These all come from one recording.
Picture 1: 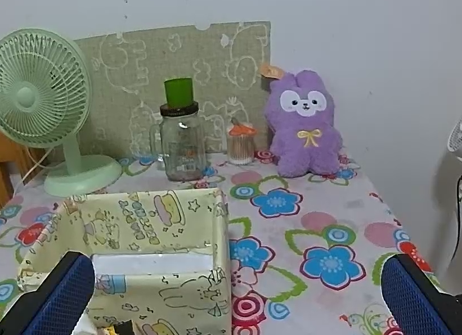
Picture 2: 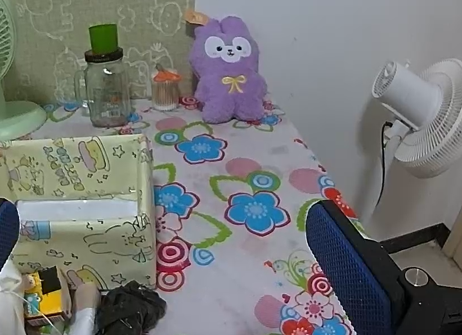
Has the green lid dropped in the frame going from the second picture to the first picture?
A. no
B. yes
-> B. yes
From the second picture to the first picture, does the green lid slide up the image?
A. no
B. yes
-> A. no
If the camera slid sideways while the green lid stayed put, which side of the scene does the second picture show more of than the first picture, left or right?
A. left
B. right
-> B. right
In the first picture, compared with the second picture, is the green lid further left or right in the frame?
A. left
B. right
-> B. right
